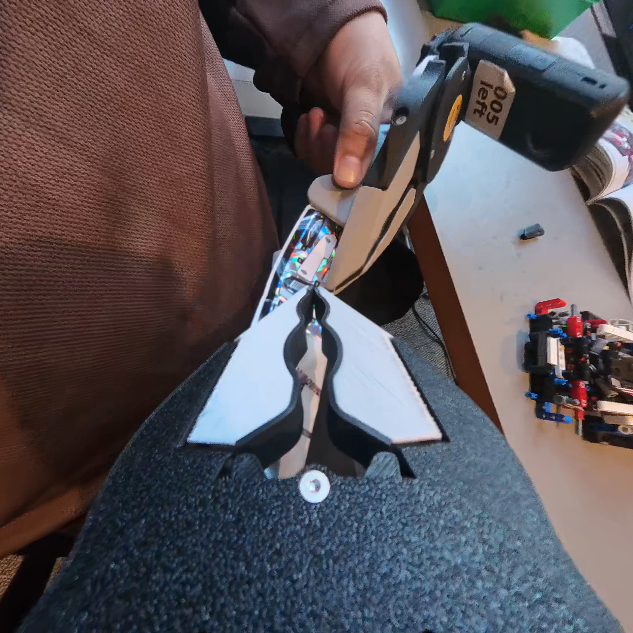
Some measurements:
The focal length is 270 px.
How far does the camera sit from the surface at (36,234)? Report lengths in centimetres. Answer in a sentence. The distance from the camera to the surface at (36,234) is 7.0 cm.
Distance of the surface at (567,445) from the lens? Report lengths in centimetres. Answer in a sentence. The depth of the surface at (567,445) is 26.2 cm.
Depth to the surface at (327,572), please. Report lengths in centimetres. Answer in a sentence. Measured from the camera, the surface at (327,572) is 4.1 cm away.
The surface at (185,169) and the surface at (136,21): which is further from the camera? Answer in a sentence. For the surface at (185,169) versus the surface at (136,21), the deeper object is the surface at (185,169).
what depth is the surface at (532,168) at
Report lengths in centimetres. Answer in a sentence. The z-distance from the camera to the surface at (532,168) is 32.8 cm.
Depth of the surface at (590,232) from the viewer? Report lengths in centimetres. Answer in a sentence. The camera is separated from the surface at (590,232) by 35.1 cm.
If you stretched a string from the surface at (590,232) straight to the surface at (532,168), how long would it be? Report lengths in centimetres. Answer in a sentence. In the real scene, the surface at (590,232) and the surface at (532,168) are separated by 12.1 cm, point to point.
